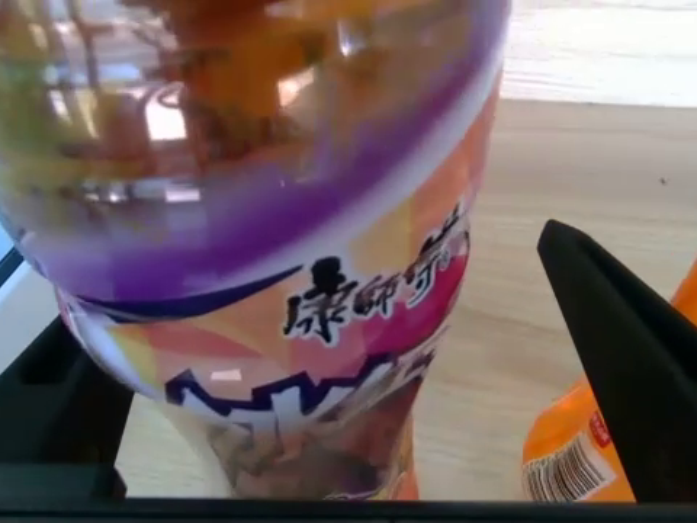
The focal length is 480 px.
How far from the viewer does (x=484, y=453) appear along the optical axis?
17.9 centimetres

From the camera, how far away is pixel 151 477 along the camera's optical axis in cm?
17.3

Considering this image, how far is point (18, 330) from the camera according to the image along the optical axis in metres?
0.170

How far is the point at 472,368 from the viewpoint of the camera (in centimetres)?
20.5

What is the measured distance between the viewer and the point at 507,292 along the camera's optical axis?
0.233 metres

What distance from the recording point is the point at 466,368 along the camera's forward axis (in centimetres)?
20.5

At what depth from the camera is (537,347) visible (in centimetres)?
21.0

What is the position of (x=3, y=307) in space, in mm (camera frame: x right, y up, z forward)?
(-124, -17, 164)

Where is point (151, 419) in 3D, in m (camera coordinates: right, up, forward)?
(-0.081, -0.065, 0.190)

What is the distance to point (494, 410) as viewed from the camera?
0.625 ft

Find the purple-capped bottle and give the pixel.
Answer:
(282, 218)
